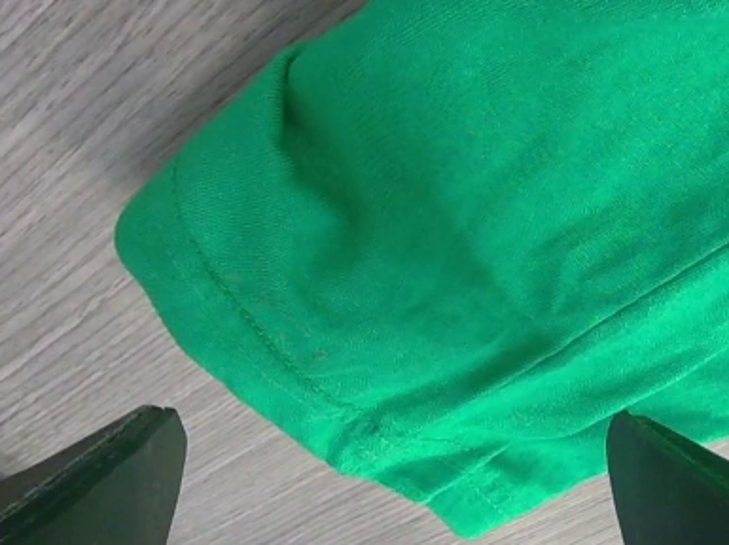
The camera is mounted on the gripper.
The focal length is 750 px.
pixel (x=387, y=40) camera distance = 12 cm.
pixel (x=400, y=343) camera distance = 16 cm.
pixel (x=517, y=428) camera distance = 19 cm.
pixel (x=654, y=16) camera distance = 11 cm.
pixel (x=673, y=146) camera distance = 14 cm.
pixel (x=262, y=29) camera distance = 15 cm.
